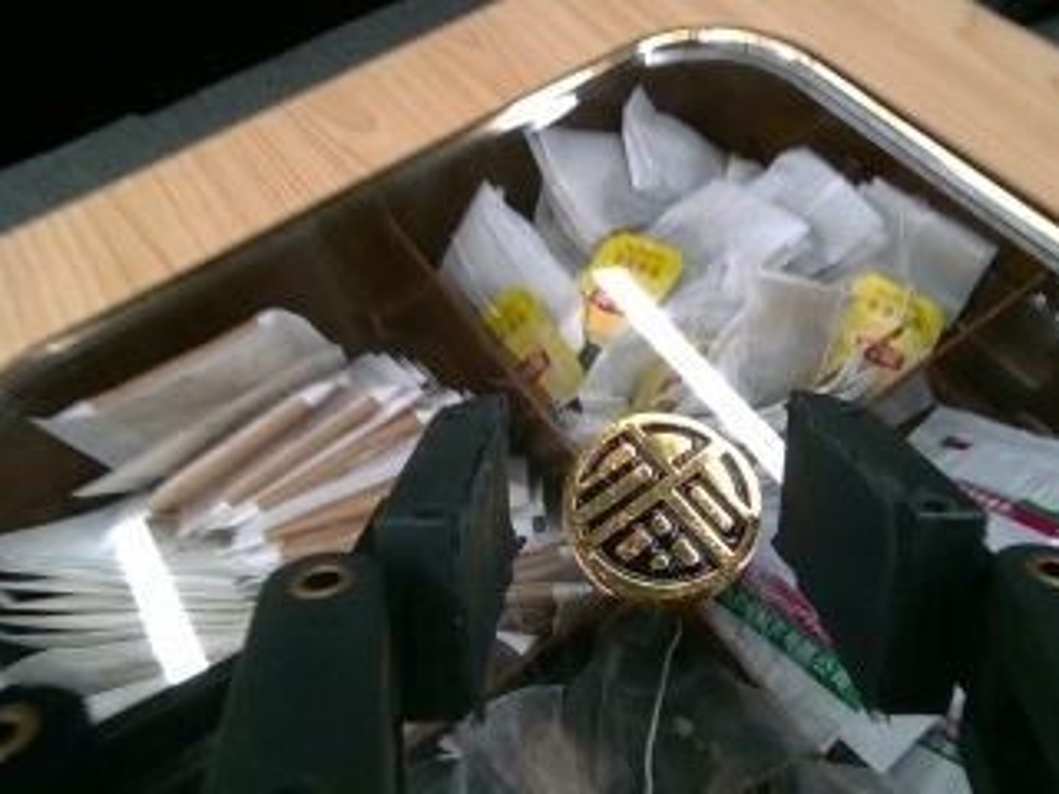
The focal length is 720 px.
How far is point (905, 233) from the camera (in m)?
0.19
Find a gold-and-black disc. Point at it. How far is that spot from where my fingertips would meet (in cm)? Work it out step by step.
Where the fingertips would meet: at (644, 438), depth ≈ 11.2 cm
Gold-and-black disc: at (660, 487), depth ≈ 12.2 cm
Ahead = object depth - fingertip depth = 12.2 - 11.2 = 1.0 cm
Right of the fingertips ≈ 0.3 cm
Down from the fingertips ≈ 0.9 cm
Distance = √(ahead² + right² + down²) = √(1.0² + 0.3² + 0.9²) = 1.4 cm
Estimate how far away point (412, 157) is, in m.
0.20
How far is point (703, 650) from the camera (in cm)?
13.7
